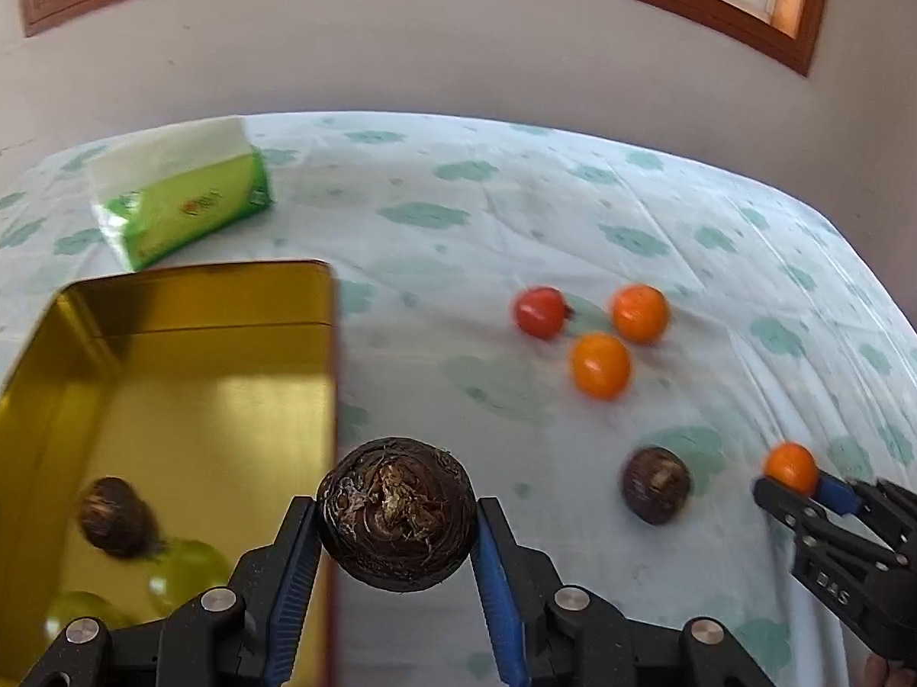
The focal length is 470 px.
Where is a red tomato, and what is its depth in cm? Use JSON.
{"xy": [541, 310], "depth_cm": 26.3}
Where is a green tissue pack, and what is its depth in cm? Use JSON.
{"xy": [168, 187], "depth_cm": 29.3}
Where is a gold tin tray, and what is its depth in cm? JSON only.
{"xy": [189, 383], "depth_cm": 24.7}
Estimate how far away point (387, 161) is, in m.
0.427
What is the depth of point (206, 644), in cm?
6.4
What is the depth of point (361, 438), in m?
0.231
